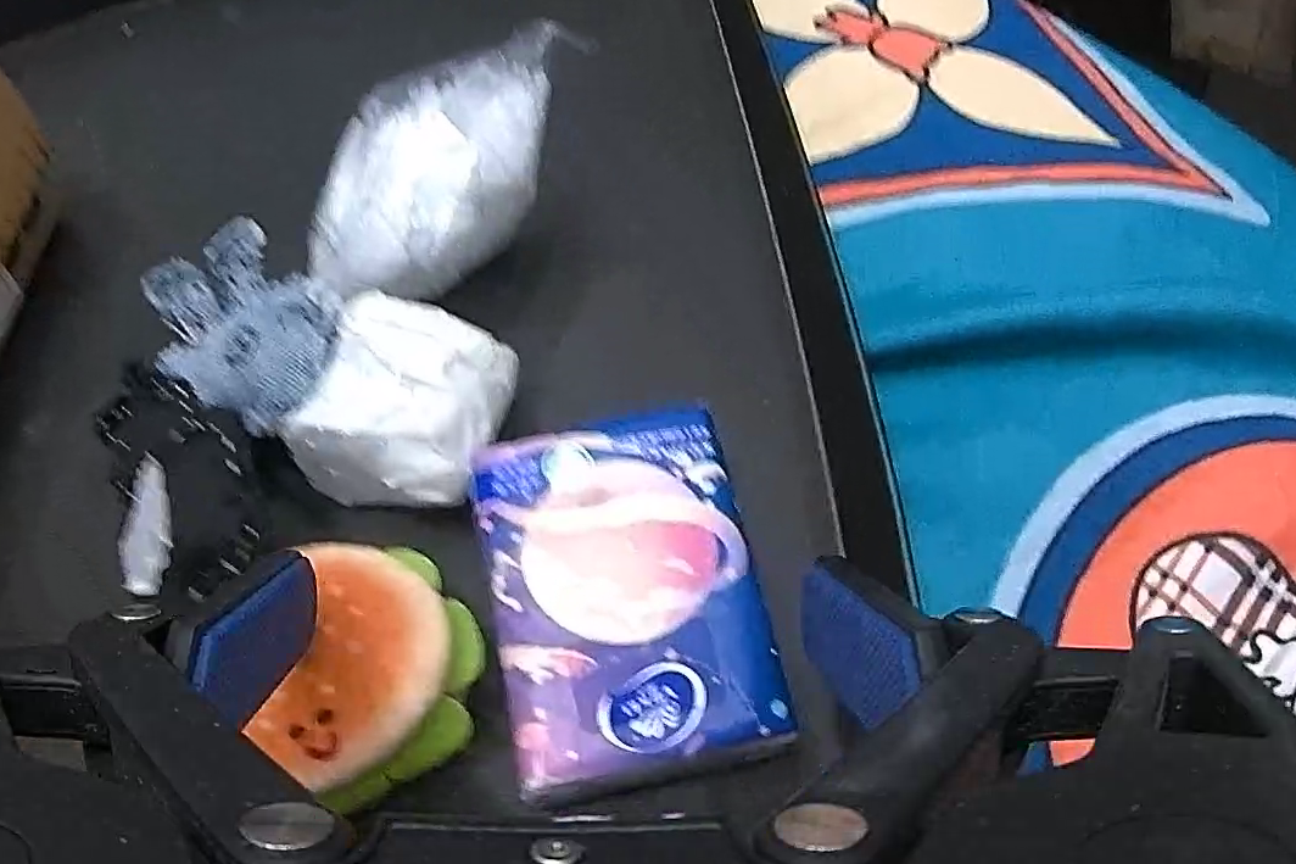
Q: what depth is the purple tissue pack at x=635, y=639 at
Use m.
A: ~0.155 metres.
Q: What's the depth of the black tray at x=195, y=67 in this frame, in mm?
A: ~312 millimetres.
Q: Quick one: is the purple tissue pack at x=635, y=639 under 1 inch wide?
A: No.
